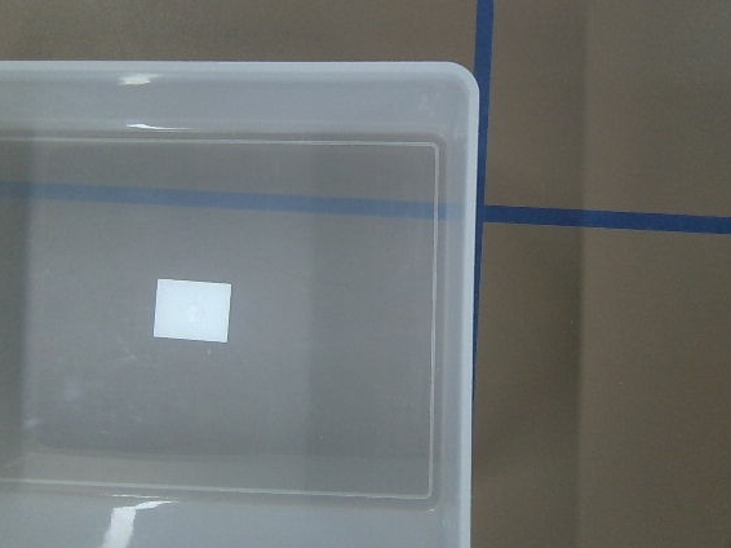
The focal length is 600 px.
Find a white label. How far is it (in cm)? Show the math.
Location: (191, 308)
Opposite edges: (155, 307), (228, 313)
Apparent size = √((228 − 155)² + (313 − 307)²) = 73 px
Actual size ≈ 4.5 cm
Distance = focal length × actual size ÷ apparent size = 600 × 4.5 ÷ 73 = 37.0 cm
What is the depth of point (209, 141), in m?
0.360
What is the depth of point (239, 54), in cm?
36.1
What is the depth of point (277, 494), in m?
0.357
